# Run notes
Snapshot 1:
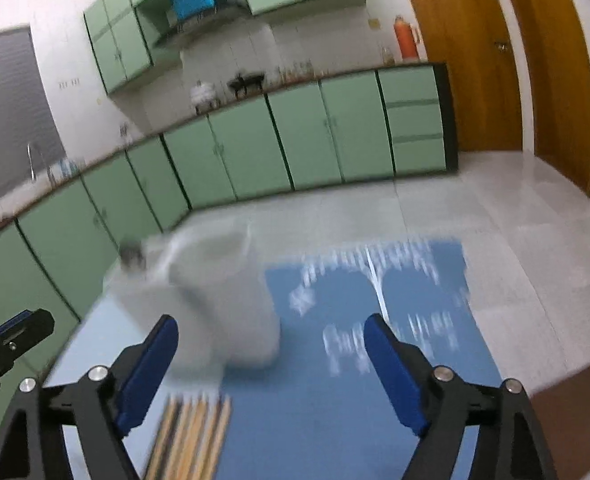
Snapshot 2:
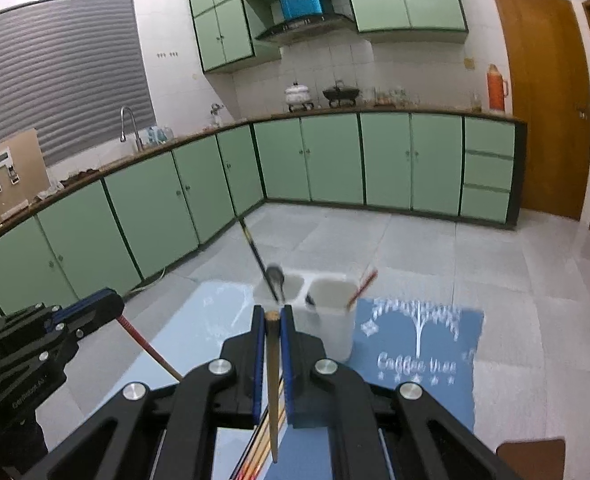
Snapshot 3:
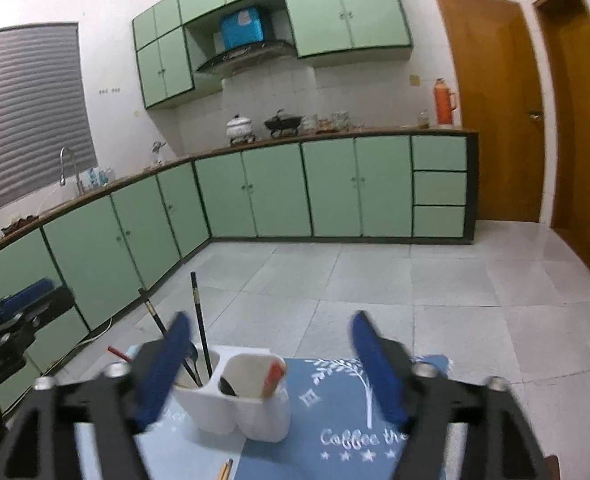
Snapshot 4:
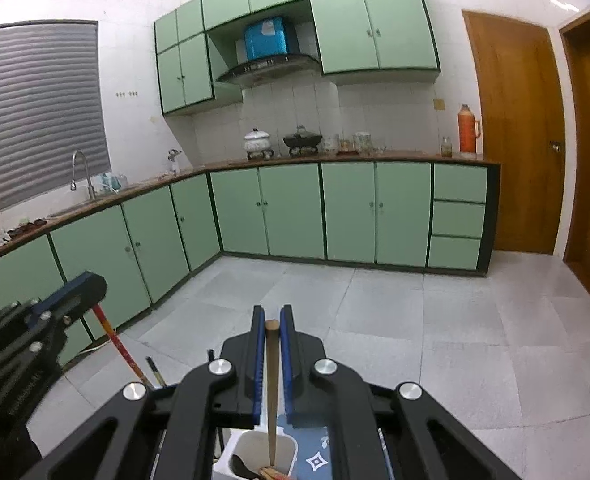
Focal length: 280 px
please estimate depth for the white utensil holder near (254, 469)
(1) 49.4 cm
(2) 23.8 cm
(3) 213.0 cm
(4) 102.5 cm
(2) 23.8 cm

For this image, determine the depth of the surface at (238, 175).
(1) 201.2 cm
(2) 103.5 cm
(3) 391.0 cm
(1) 201.2 cm

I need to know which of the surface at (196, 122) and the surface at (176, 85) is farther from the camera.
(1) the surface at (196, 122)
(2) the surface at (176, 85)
(1) the surface at (196, 122)

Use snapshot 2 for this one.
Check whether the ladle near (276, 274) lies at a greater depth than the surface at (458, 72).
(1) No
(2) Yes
(1) No

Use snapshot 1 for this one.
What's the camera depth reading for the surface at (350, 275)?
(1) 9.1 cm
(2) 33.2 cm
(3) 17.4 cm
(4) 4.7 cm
(2) 33.2 cm

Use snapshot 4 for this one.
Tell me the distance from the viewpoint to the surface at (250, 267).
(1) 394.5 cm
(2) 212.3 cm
(2) 212.3 cm

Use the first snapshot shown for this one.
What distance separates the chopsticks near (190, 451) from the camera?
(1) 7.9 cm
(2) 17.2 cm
(2) 17.2 cm

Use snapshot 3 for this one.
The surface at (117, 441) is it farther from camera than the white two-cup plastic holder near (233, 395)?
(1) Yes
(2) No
(2) No

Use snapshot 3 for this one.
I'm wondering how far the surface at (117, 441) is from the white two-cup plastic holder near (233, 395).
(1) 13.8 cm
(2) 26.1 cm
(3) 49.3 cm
(2) 26.1 cm

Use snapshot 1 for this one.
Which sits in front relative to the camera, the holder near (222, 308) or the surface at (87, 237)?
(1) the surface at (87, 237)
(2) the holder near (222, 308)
(2) the holder near (222, 308)

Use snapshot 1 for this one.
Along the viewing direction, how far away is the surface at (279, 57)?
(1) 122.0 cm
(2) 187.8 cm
(2) 187.8 cm

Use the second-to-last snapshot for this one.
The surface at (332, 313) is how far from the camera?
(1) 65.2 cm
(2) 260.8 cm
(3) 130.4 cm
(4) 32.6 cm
(3) 130.4 cm

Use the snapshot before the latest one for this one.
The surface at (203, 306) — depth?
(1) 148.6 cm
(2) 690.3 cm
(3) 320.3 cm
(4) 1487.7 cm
(1) 148.6 cm

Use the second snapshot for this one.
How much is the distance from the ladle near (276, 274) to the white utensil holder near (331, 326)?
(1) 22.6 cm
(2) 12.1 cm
(2) 12.1 cm

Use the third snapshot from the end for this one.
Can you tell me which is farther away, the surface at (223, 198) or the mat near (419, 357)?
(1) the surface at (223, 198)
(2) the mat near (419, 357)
(1) the surface at (223, 198)

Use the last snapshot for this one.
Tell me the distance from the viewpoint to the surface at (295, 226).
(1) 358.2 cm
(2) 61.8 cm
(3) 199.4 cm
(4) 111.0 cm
(3) 199.4 cm

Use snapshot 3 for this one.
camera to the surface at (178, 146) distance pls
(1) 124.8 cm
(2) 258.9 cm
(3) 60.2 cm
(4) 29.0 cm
(2) 258.9 cm

